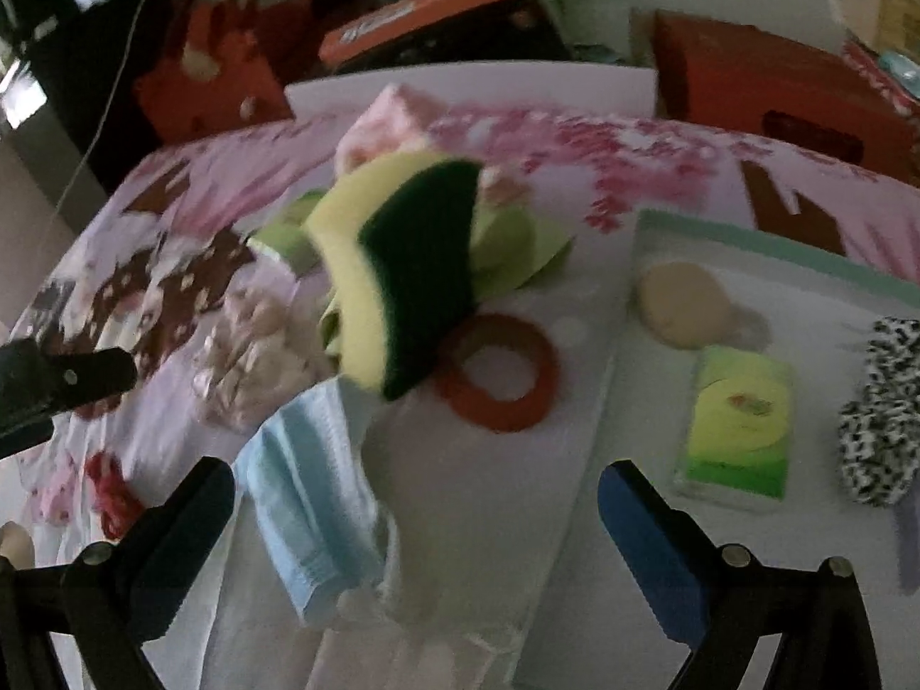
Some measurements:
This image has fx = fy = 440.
Q1. How wide does the tape roll measure?
a) 1.5 centimetres
b) 5.6 centimetres
c) 0.7 centimetres
d) 2.9 centimetres
A1. b

Q2. Work out whether the sponge at pixel (390, 230) or the red felt bag is the more distant one.
a) the sponge
b) the red felt bag
A2. b

Q3. how big is the sponge at pixel (390, 230) lengthwise
a) 44.6 centimetres
b) 94.1 centimetres
c) 21.1 centimetres
d) 10.0 centimetres
A3. d

